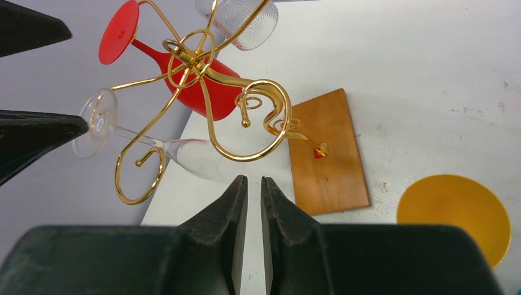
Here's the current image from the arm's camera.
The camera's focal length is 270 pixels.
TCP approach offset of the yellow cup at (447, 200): 38 millimetres
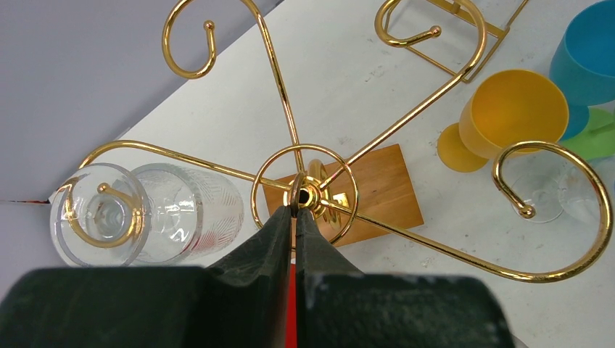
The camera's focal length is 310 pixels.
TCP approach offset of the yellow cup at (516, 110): 181 millimetres
